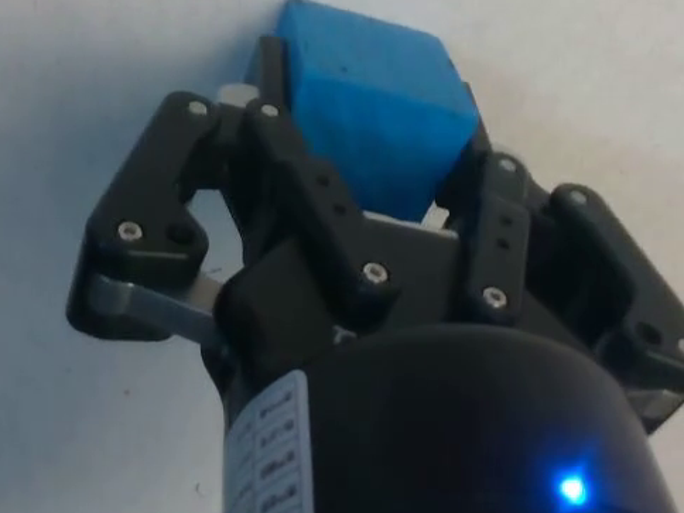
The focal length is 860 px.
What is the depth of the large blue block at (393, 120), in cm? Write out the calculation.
Real size: about 4.6 cm
Endpoints: (291, 91), (467, 141)
Size in the image = sqrt((467 - 291)^2 + (141 - 91)^2) = 183 px
Distance from the camera = focal length * real size / size in the image = 860 * 4.6 / 183 = 21.6 cm
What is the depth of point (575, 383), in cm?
11.8
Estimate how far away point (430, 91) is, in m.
0.217
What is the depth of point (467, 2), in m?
0.255
